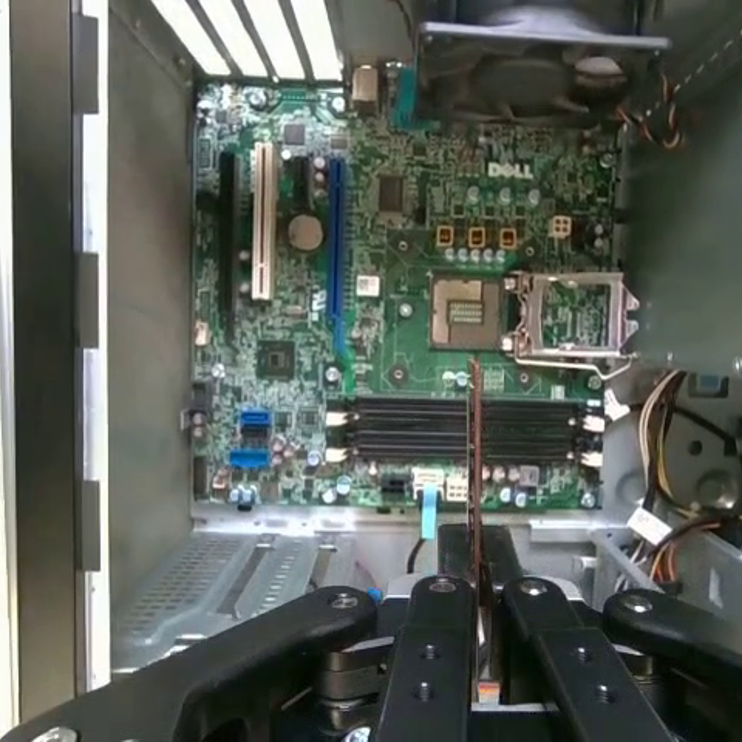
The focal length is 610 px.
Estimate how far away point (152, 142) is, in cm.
29.8
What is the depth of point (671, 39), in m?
0.26
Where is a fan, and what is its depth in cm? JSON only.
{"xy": [534, 62], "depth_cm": 24.0}
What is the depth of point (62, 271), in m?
0.20
